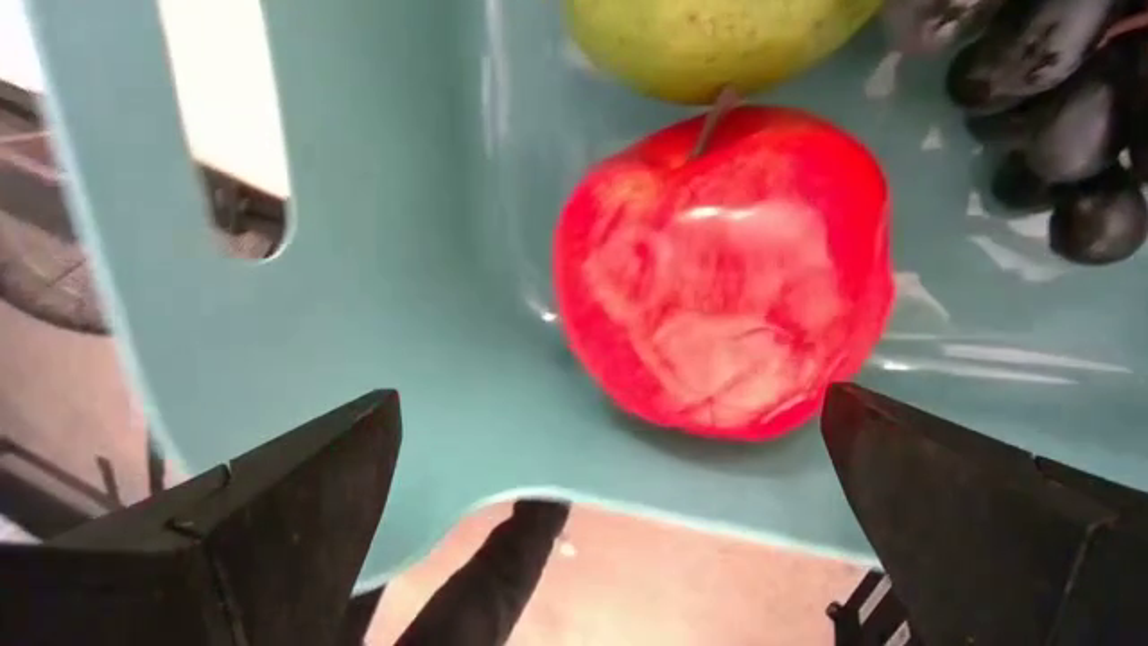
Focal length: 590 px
| grip width for the red apple | 7.6 cm. |
| the pear camera depth | 10.7 cm. |
| the red apple z-depth | 12.0 cm. |
